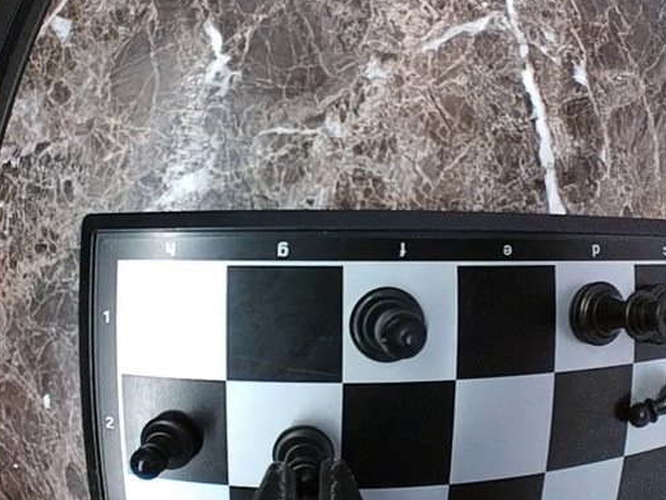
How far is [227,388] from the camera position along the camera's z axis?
11.5 centimetres

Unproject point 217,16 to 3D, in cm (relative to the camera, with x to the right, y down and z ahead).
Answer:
(-4.1, -8.5, 14.4)

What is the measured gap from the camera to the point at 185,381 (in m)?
0.12

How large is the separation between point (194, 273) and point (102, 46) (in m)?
0.10

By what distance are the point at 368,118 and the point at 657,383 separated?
13.3cm

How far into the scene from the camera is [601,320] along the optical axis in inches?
4.27

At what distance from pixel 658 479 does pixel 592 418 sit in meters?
0.05

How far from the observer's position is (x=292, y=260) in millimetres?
119

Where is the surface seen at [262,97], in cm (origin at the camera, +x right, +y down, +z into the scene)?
(-2.3, -5.1, 14.1)

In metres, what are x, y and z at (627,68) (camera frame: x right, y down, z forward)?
(0.124, -0.075, 0.149)

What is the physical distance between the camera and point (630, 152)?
0.14 metres

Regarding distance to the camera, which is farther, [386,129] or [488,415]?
[386,129]

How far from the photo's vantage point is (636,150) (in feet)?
0.47

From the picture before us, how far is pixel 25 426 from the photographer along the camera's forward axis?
0.13 metres

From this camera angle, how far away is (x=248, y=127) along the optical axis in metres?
0.14

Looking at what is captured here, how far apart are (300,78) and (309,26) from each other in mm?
22

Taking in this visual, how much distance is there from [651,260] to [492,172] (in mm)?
63

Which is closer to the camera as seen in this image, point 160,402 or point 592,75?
point 160,402

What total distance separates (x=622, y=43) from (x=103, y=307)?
219mm

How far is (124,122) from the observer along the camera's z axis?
13.9 cm
